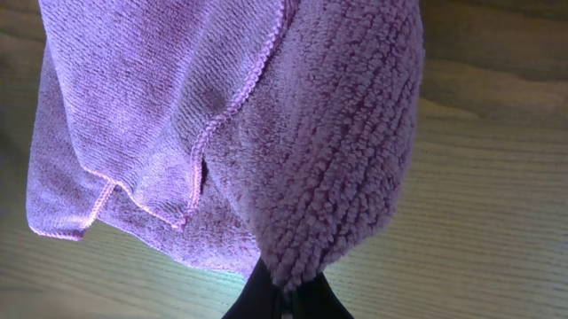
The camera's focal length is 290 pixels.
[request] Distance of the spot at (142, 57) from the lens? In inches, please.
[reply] Close to 5.6 in.
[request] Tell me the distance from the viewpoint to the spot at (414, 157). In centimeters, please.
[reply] The depth is 15.3 cm.
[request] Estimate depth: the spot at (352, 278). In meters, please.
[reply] Roughly 0.184 m from the viewpoint.
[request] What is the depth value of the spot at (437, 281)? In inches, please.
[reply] 6.9 in.
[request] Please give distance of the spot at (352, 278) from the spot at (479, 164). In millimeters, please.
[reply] Estimated: 100 mm.
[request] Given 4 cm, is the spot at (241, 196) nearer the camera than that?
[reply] No.
